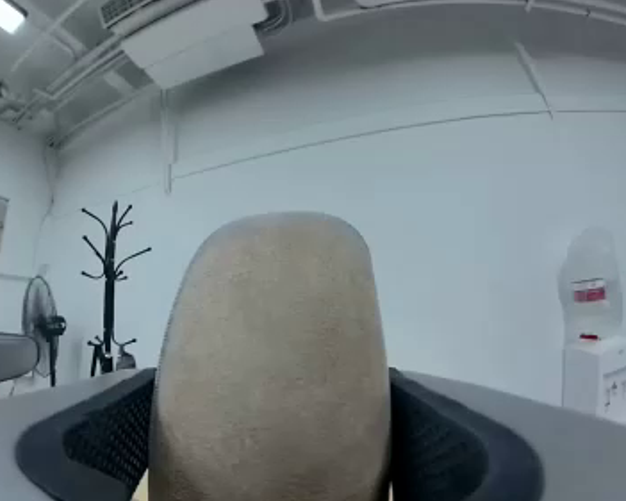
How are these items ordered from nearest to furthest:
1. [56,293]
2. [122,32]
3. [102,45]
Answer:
[122,32]
[102,45]
[56,293]

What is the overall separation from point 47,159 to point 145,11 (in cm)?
256.4

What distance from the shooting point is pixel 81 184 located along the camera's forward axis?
2281 millimetres

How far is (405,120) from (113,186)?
2595 mm

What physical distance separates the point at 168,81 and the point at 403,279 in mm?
2329

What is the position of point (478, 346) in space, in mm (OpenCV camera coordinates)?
(908, 519, 1363)

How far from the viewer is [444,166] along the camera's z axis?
5.129ft

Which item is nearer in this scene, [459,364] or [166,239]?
[459,364]

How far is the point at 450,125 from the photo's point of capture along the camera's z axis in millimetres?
1596

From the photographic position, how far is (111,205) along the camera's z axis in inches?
82.69

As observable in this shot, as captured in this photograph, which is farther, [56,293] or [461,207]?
[56,293]

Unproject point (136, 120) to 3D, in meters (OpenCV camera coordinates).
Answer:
(-1.786, -1.355, 2.239)

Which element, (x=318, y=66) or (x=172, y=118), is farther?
(x=172, y=118)

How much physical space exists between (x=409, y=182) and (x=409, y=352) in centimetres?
96.4

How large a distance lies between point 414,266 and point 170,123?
7.534 feet

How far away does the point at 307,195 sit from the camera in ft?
5.609

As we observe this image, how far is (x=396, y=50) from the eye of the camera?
69.71 inches

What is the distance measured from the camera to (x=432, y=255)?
1497 mm

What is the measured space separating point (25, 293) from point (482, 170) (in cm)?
404.5

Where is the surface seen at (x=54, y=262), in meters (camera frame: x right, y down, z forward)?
(-2.823, 0.177, 2.179)

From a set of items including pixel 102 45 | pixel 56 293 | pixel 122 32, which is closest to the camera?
pixel 122 32

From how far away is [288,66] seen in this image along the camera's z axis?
1942 mm

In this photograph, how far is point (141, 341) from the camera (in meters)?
1.785
